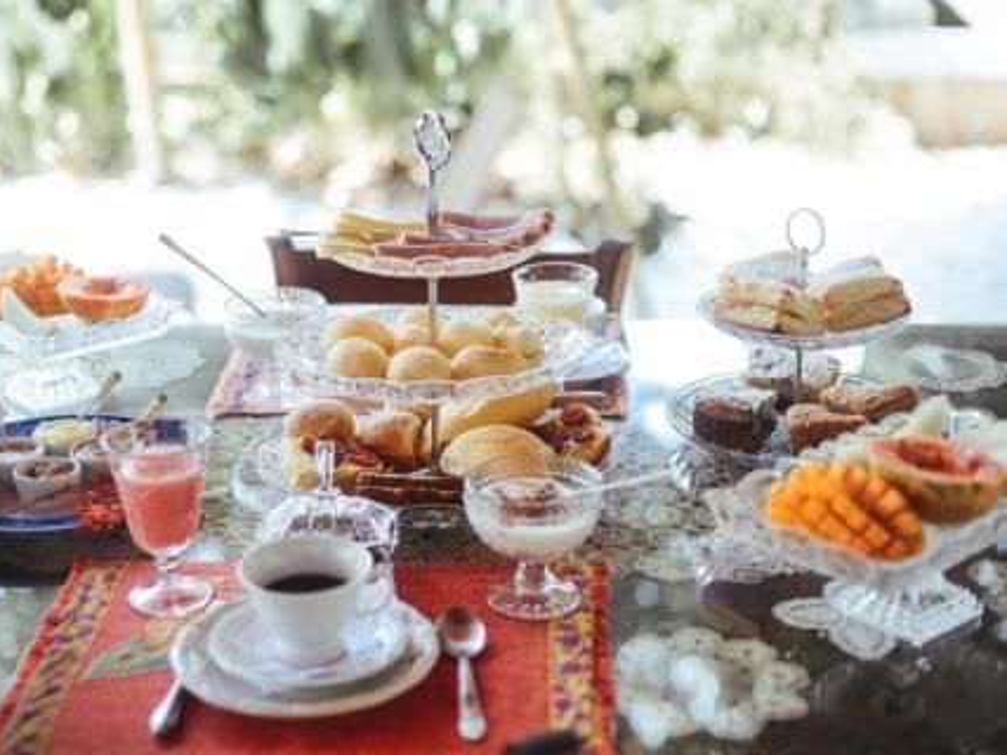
What's the distance from my viewpoint to the fruit platter located at (45, 303) (cm)? Leave out the unit. -> 201
How long is the glass serving platter located at (272, 487) please (cm)? Leave out the unit. -> 32
I'd like to know which is nearer the camera: the glass serving platter located at (272, 487) or the red placemat located at (413, 727). -> red placemat
